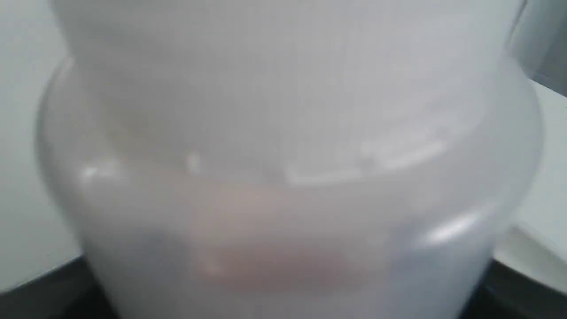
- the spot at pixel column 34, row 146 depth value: 24.2cm
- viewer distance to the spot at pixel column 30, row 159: 23.0cm
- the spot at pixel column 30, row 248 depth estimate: 19.0cm
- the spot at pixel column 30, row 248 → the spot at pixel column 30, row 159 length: 6.3cm
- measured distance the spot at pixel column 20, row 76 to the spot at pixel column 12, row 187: 10.9cm
